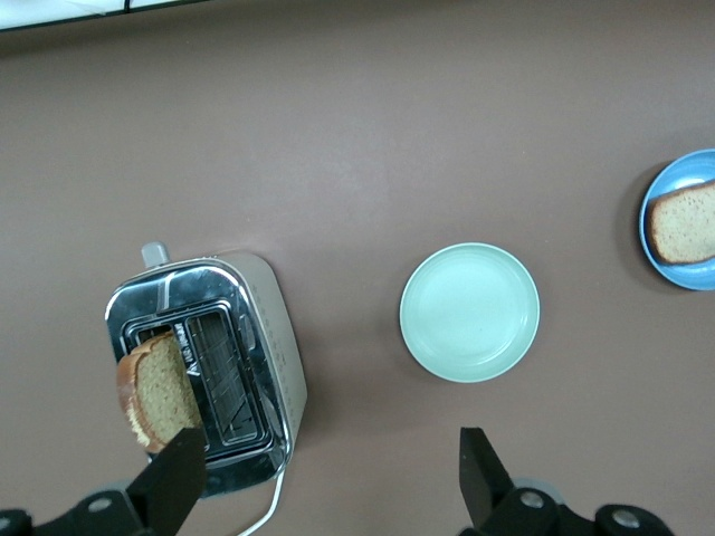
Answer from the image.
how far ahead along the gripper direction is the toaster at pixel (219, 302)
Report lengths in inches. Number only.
10.7
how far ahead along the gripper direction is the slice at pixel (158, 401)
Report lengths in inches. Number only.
9.6
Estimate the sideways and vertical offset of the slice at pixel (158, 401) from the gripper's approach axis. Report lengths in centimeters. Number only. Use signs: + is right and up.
-18.6, -8.4
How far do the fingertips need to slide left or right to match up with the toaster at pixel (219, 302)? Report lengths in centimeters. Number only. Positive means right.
-13.2
